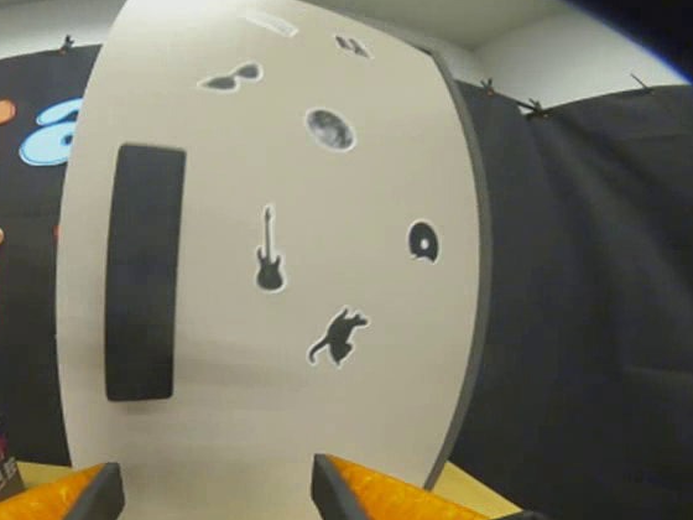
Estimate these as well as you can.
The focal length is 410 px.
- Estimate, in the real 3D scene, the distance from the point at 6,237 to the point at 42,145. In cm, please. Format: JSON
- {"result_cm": 24}
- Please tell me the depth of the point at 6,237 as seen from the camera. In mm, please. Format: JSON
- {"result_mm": 612}
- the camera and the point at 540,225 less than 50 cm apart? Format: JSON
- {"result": false}
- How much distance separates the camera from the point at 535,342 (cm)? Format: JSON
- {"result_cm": 117}
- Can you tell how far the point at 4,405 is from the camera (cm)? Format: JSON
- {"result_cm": 57}
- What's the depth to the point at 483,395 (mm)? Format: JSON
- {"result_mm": 1105}
